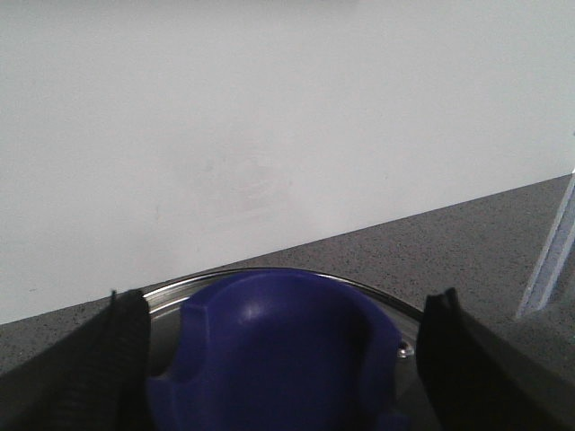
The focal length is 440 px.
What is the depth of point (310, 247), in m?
0.45
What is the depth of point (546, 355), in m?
0.35
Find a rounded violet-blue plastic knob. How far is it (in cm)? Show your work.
Pixel: (286, 349)
Edges: (177, 350), (396, 350)
Span in the image = 396 − 177 = 219 px
Actual span ≈ 5.2 cm
Depth = focal length × actual span ÷ span in the image = 440 × 5.2 ÷ 219 = 10.4 cm
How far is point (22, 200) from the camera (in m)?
0.32
